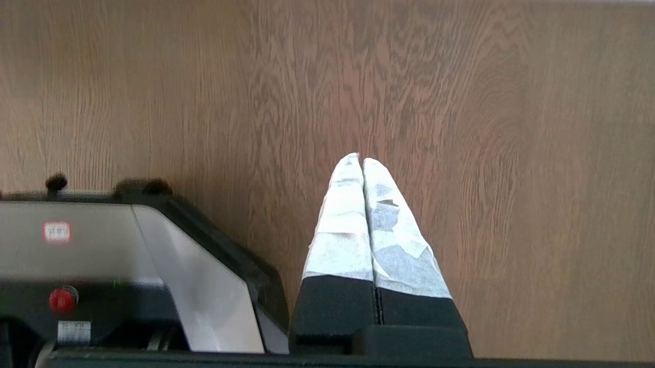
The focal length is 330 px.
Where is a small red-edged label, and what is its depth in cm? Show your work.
Location: (55, 228)
Endpoints: (43, 232), (70, 232)
Span in pixels = 70 - 43 = 27 px
Actual span: about 3.3 cm
Distance from the camera = focal length * actual span / span in pixels = 330 * 3.3 / 27 = 40.3 cm
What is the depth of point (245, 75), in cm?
60.9
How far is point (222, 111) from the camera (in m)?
0.617
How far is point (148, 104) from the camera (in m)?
0.615
